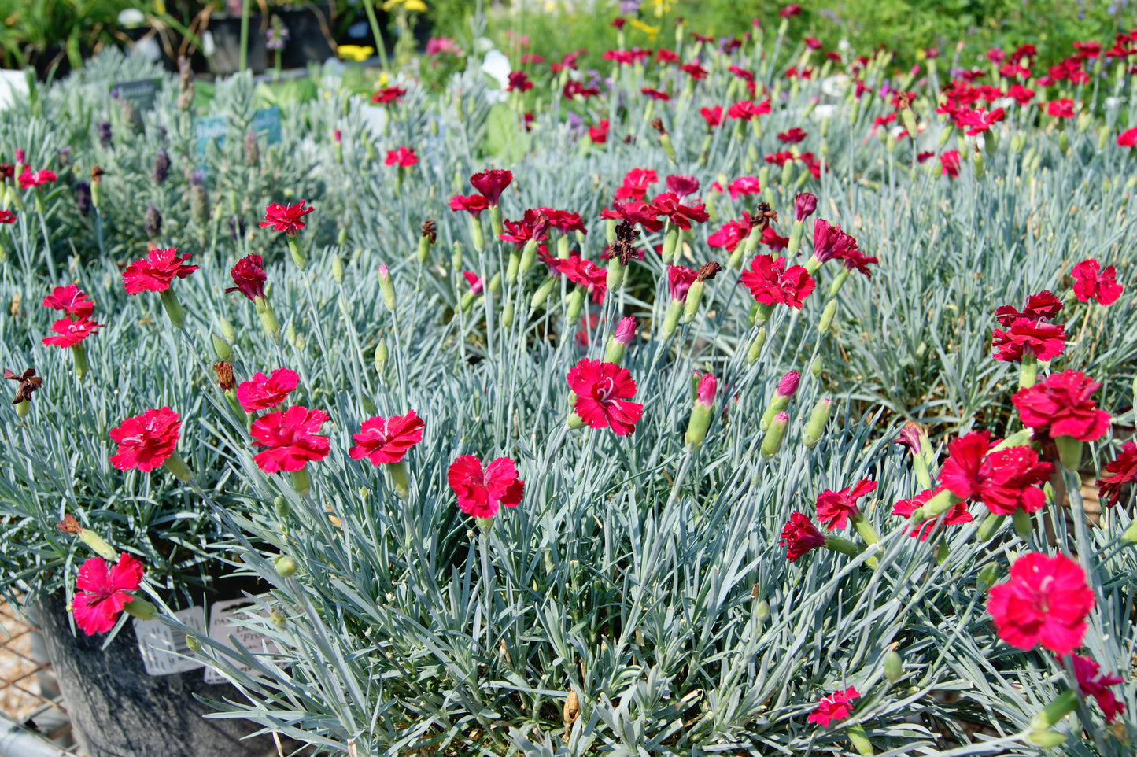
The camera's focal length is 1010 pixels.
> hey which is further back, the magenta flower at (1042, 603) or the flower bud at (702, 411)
The flower bud.
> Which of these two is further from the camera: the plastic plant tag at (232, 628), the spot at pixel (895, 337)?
The more distant is the spot at pixel (895, 337).
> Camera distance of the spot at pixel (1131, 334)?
That's 73 cm.
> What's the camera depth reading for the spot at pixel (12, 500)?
That's 58 cm.
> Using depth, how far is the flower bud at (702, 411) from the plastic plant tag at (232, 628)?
I get 35 cm.
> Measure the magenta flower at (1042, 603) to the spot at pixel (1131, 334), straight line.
They're about 46 cm apart.
